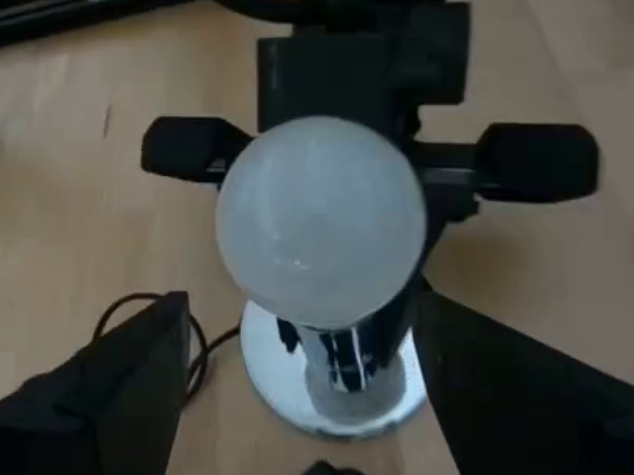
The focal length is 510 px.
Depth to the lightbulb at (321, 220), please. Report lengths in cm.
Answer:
13.0 cm
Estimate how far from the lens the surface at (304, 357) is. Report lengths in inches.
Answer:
9.9 in
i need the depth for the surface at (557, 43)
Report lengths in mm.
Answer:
323 mm
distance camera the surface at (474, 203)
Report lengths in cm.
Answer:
20.4 cm
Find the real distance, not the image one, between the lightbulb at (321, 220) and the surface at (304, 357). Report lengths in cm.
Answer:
13.6 cm
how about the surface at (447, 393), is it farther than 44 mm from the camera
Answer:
yes
